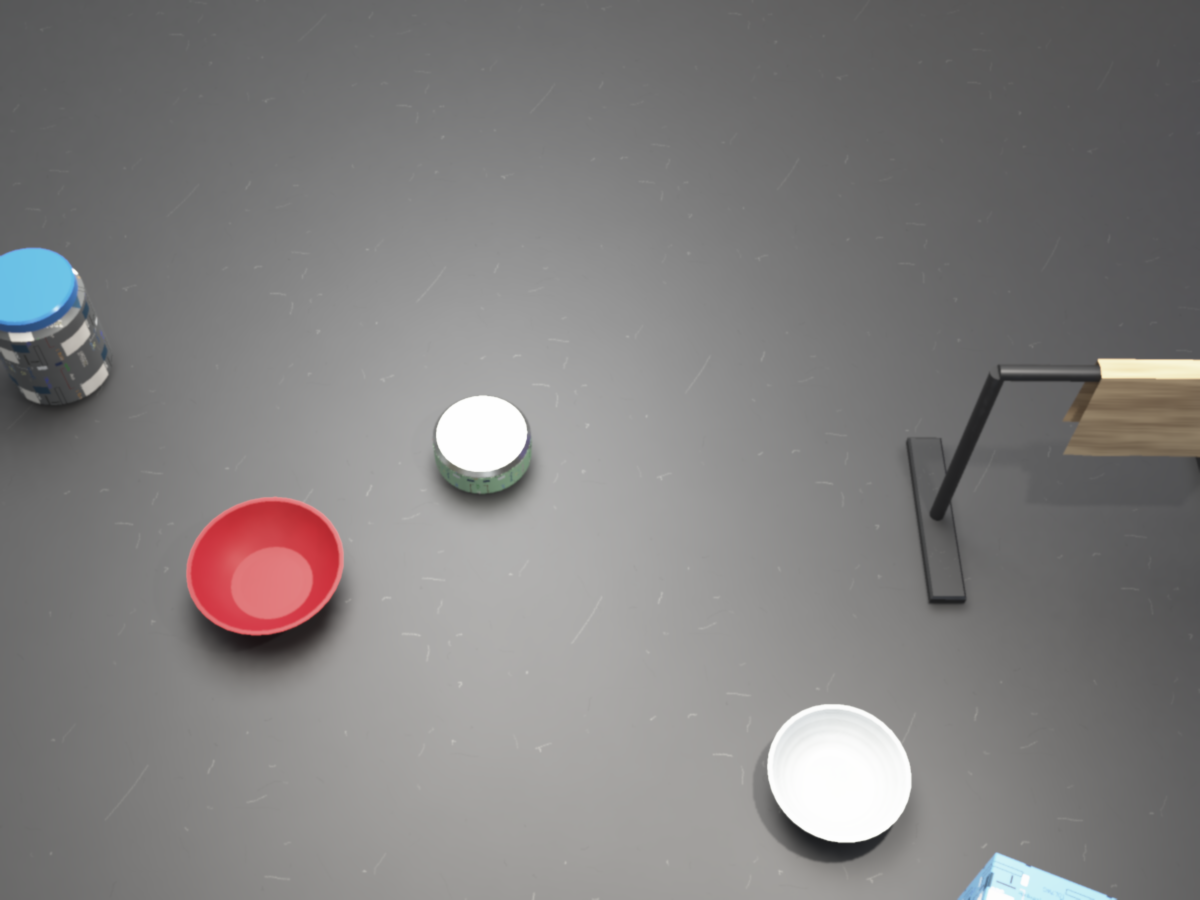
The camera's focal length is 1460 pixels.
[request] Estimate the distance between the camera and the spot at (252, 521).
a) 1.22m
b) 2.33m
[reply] a)
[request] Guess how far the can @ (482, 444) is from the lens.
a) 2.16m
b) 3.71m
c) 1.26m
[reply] c)
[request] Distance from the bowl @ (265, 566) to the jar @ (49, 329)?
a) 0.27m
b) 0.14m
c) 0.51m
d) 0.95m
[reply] a)
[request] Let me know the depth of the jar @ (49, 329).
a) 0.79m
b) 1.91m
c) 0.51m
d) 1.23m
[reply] d)
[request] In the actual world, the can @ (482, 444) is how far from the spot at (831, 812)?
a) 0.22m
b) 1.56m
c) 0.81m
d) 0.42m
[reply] d)
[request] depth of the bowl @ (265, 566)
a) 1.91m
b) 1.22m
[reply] b)
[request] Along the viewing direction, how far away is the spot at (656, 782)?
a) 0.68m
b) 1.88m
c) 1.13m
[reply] c)
